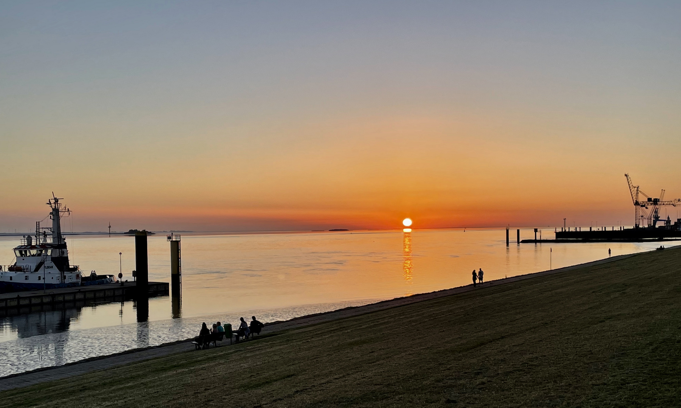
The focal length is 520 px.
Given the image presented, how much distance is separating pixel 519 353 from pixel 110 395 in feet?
38.9

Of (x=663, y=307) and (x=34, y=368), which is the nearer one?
(x=663, y=307)

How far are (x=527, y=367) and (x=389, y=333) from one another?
30.3 feet

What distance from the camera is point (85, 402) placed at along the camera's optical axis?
583 inches

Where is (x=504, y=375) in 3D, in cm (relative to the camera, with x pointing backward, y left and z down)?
(-1209, -384, 401)

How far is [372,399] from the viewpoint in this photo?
11594 mm

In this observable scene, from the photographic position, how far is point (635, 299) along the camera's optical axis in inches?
771

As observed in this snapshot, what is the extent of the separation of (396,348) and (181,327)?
2806cm

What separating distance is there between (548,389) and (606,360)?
237 cm

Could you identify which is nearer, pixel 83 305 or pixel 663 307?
pixel 663 307

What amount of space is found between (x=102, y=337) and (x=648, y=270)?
35.9 m

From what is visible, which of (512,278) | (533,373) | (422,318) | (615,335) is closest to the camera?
(533,373)

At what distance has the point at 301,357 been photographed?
59.9ft

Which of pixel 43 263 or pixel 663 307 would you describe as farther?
pixel 43 263

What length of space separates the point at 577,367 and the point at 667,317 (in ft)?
17.1

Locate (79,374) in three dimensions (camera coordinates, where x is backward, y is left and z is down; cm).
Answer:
(-2108, 1064, 695)

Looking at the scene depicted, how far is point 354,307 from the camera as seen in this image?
42.4 metres

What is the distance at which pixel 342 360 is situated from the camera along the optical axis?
1639 cm

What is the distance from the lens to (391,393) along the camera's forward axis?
38.9 feet

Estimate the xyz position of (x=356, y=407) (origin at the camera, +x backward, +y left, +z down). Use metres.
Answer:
(-11.25, -0.34, 4.42)

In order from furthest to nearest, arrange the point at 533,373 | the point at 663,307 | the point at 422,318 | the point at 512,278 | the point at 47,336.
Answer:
the point at 512,278
the point at 47,336
the point at 422,318
the point at 663,307
the point at 533,373

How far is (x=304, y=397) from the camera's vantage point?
12.5m

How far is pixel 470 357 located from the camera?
561 inches
